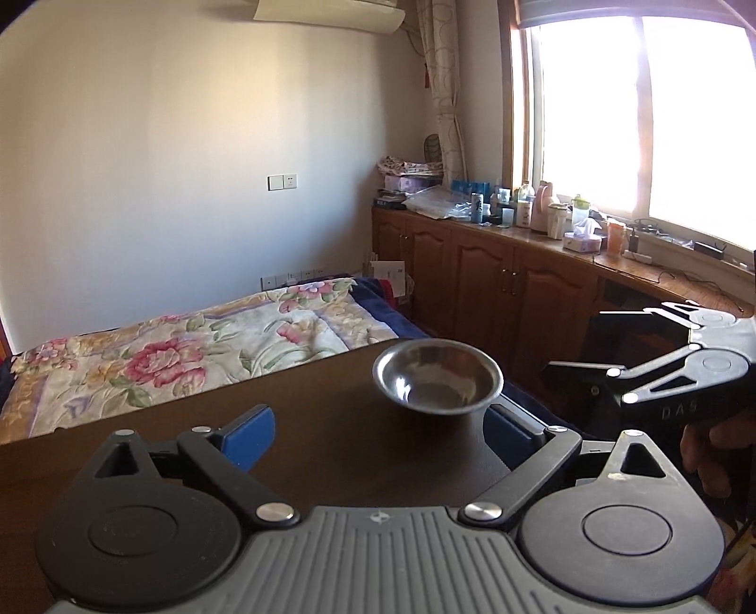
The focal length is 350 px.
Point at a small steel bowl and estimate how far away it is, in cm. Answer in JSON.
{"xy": [437, 378], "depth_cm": 40.9}
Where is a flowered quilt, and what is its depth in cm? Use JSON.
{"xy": [189, 350], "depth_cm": 98.7}
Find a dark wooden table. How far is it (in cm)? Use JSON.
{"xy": [303, 392], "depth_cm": 38.2}
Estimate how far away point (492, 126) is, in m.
1.65
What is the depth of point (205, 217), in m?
1.71
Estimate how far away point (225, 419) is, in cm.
33.4
